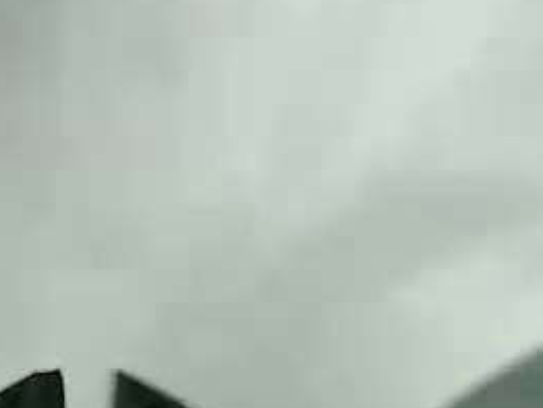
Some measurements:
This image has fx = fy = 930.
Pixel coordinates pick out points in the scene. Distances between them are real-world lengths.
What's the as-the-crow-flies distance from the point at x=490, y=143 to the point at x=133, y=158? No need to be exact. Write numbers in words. seven centimetres
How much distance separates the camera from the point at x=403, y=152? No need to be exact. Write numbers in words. nineteen centimetres
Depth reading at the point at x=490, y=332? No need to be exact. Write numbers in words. twenty-one centimetres
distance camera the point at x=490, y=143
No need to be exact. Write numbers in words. nineteen centimetres
